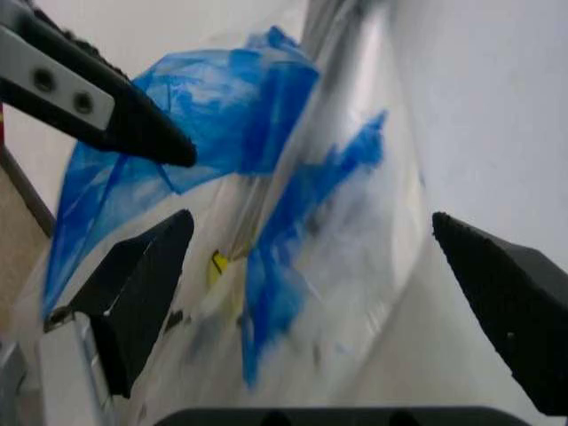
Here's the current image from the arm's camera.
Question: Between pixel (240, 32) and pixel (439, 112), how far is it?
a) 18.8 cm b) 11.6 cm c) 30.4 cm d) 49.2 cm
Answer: a

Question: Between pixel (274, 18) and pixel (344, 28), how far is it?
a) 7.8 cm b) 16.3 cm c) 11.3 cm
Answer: a

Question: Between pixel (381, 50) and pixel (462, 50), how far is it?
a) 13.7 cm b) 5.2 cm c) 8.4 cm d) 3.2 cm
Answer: b

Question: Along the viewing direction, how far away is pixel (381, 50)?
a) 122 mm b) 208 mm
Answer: b

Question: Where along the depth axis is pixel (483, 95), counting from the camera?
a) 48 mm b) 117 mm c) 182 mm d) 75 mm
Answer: c

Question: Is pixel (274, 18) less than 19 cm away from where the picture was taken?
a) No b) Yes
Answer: a

